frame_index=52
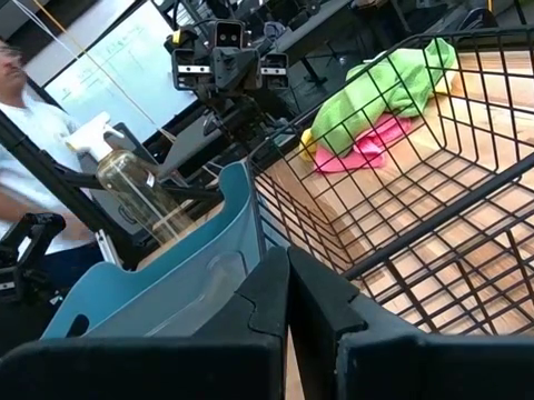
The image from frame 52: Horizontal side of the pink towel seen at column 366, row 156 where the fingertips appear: left
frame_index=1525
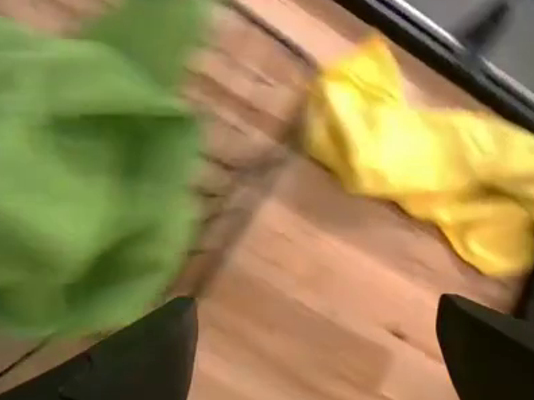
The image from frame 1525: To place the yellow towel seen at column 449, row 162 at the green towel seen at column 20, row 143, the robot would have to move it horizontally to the left in the image.
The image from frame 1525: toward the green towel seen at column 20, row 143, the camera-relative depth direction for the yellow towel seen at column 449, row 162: closer
